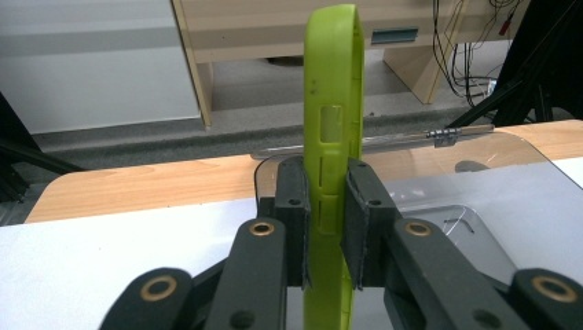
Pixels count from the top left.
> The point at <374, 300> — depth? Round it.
0.25 m.
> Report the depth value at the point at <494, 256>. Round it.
0.28 m.
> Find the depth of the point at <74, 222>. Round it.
0.31 m.
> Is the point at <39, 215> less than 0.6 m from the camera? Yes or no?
Yes.
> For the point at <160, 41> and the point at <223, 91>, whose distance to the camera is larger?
The point at <223, 91>.
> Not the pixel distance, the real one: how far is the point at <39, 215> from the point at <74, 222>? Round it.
0.07 m.
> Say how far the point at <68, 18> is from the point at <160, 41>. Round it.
0.31 m.
